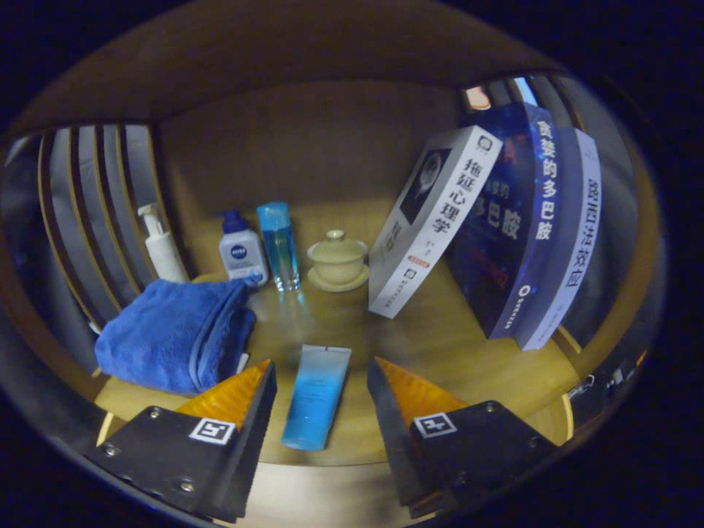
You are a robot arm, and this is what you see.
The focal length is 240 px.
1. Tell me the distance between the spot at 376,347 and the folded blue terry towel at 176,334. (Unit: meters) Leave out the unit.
0.190
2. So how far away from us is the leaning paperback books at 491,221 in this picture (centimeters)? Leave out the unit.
21.9
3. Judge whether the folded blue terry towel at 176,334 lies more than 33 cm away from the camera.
No.
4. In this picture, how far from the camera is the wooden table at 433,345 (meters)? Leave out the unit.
0.222
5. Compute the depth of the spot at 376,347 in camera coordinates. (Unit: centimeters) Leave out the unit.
22.4
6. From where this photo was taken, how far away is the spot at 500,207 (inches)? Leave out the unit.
7.7
